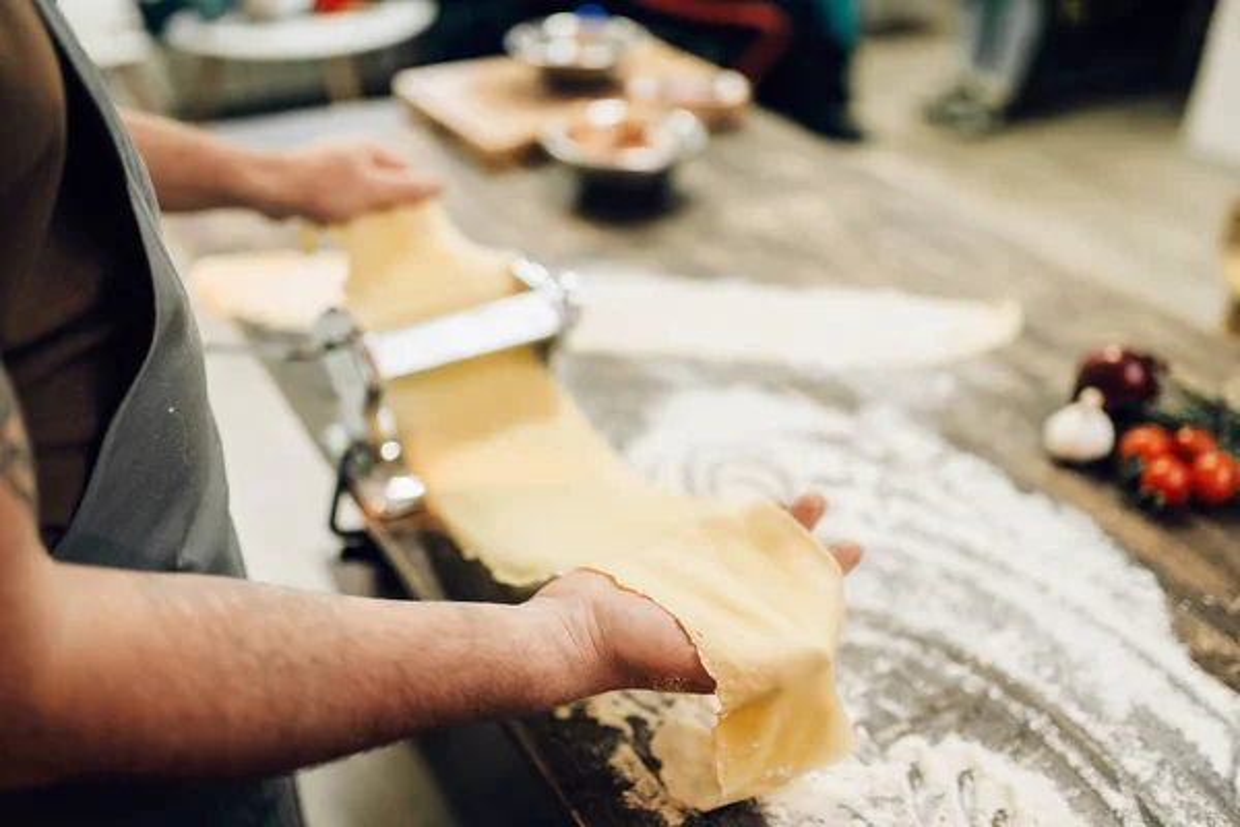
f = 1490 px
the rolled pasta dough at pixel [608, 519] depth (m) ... 1.11
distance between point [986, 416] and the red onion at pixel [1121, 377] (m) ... 0.12
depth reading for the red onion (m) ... 1.22
